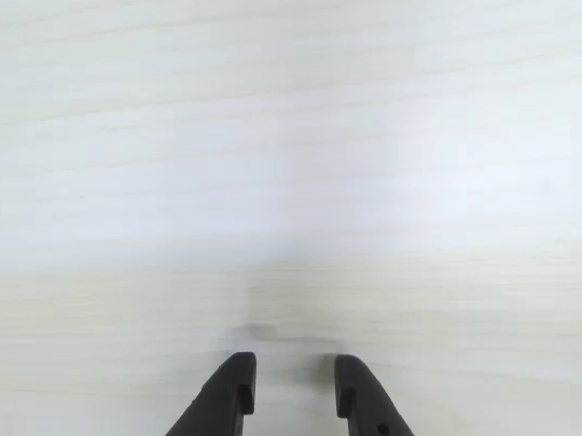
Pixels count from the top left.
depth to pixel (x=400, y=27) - 14 centimeters.
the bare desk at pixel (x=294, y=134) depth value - 13 centimeters.
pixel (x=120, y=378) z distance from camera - 13 centimeters.
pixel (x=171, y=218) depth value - 14 centimeters.
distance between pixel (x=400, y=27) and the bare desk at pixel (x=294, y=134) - 5 centimeters.
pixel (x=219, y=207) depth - 13 centimeters.
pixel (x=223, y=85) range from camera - 14 centimeters.
